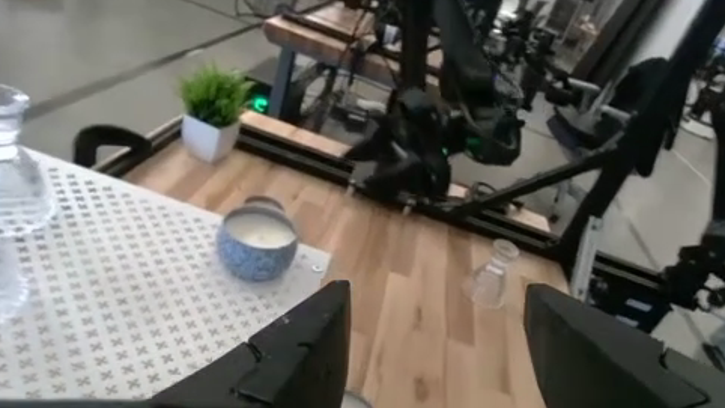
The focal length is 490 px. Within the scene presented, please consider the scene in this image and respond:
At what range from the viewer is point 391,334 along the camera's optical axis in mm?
605

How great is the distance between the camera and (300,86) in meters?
2.367

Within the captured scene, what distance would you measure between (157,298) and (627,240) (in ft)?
11.323

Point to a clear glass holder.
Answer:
(495, 273)

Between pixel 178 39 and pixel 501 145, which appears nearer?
pixel 501 145

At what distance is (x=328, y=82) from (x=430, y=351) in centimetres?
269.0

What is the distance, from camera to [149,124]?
268.5cm

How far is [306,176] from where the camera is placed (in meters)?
0.891

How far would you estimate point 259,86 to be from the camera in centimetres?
233.5

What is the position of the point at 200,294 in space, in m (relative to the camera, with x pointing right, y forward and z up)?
(-0.117, 0.360, -0.066)

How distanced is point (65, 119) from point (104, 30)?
1474 mm

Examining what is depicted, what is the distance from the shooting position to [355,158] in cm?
71.6

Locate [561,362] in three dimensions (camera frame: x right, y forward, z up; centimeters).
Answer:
(3.6, 8.4, -2.8)

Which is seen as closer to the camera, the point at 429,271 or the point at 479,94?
the point at 479,94

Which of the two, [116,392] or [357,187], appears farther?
[357,187]

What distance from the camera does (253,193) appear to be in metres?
0.794

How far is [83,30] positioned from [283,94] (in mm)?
2335

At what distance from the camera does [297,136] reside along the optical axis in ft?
3.314
